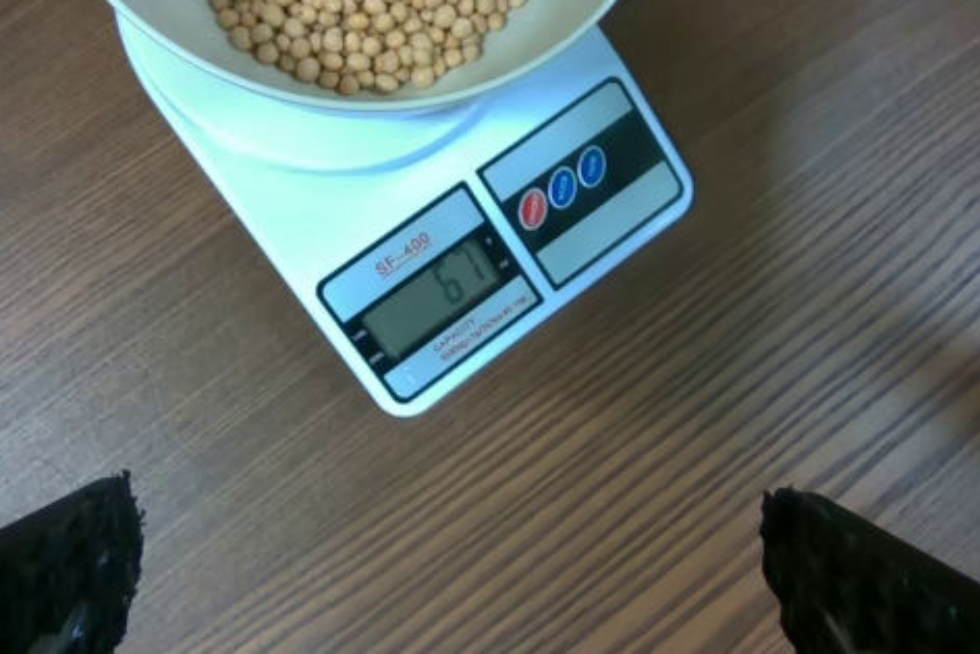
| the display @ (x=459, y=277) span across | 0.02 meters |
